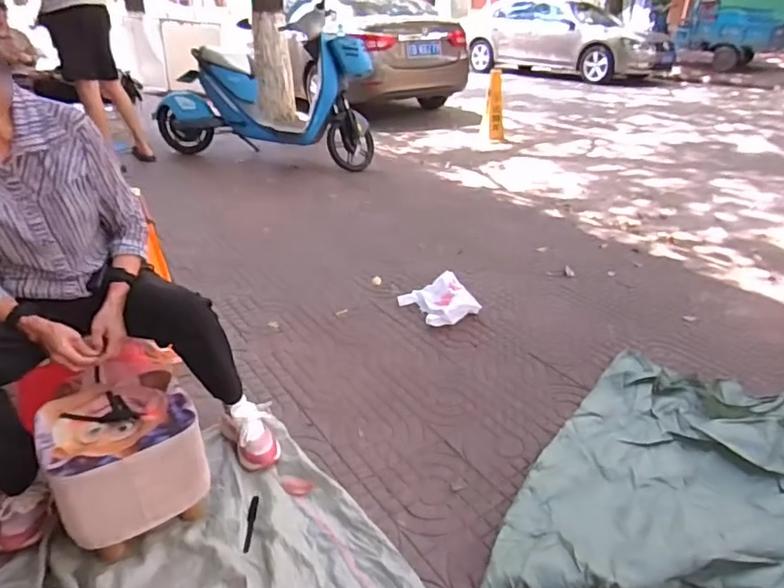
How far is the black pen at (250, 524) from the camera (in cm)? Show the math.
Edge pixels: (255, 495), (244, 554)
Real size across the view ≈ 12.6 cm
Size in pixels = √((255 − 244)² + (554 − 495)²) = 60 px
Focal length ≈ 530 px
Depth = focal length × real size ÷ size in pixels = 530 × 12.6 ÷ 60 = 111.3 cm
